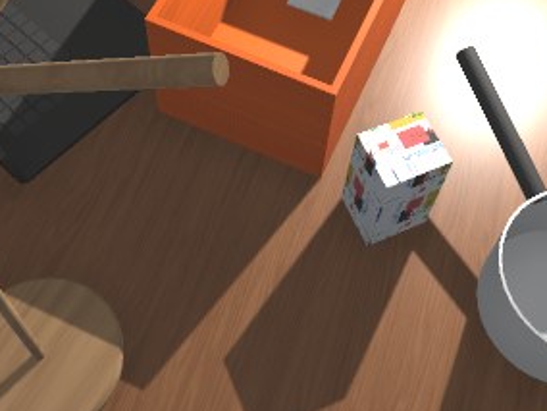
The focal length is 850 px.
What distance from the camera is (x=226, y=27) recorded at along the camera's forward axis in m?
1.006

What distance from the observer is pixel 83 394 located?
81.0 cm

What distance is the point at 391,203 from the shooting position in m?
0.813

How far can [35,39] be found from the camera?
3.204ft

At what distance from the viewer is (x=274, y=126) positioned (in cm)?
87.3
